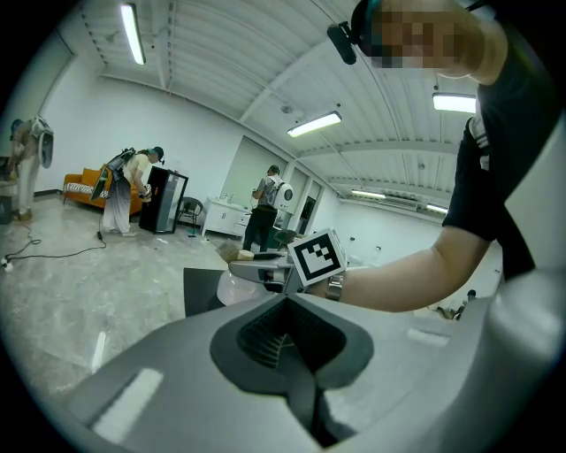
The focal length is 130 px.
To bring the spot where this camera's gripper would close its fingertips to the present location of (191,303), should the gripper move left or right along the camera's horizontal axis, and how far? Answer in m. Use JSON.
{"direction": "left", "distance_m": 0.167}

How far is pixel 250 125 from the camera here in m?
2.594

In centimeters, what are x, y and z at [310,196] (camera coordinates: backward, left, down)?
(-463.2, -93.4, -112.0)

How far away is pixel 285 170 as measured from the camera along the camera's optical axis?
378.6cm

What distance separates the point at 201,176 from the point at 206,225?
1.109m

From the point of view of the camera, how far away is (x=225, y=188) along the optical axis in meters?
2.980

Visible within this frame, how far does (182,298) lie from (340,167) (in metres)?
4.329

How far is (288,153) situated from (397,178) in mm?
3055

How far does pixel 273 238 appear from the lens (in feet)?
10.370

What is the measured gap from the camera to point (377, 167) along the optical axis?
271.5 centimetres

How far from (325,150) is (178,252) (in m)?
3.531

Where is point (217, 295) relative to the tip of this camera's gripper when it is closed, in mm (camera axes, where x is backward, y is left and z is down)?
(-111, 134, 73)

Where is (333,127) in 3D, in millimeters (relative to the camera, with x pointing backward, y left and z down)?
(-2095, -932, -1907)

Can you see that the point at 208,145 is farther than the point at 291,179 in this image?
No

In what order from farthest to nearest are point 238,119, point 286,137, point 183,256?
1. point 286,137
2. point 238,119
3. point 183,256

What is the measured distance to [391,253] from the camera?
12.323 feet

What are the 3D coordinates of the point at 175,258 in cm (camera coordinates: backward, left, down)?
(-137.1, 135.9, 38.2)

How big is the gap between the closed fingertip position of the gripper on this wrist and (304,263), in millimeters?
64

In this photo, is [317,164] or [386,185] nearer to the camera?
[386,185]

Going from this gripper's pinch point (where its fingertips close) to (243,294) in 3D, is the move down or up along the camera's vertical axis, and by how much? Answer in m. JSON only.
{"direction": "down", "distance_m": 0.066}

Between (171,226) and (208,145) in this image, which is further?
(208,145)

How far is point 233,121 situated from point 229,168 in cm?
115.9

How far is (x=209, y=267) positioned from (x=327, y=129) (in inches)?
123.15

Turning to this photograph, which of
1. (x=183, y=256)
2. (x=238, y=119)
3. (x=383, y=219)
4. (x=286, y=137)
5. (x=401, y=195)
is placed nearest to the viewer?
(x=183, y=256)

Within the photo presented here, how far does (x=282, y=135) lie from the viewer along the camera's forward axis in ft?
9.735

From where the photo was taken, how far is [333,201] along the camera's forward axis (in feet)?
16.334

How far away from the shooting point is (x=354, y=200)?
4.779 m
